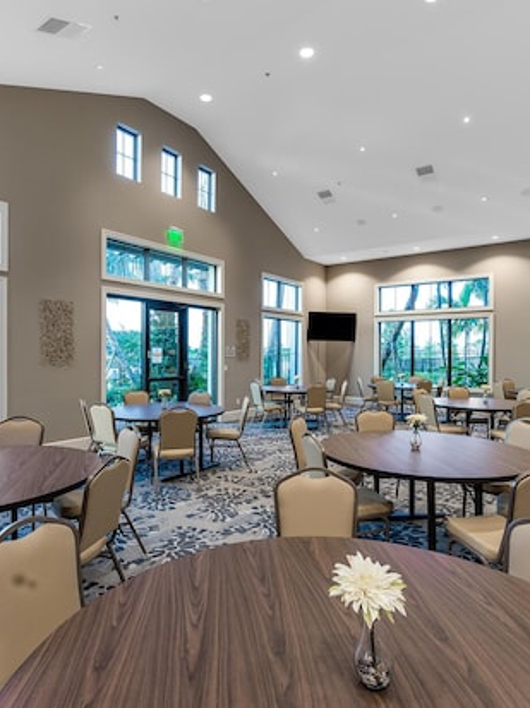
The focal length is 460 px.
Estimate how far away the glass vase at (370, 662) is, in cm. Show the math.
Edge pixels: (364, 628), (380, 691)
Real size ≈ 15.2 cm
Size in the image = √((380 − 364)² + (691 − 628)²) = 65 px
Distance from the camera = focal length × real size ÷ size in the image = 460 × 15.2 ÷ 65 = 107.6 cm
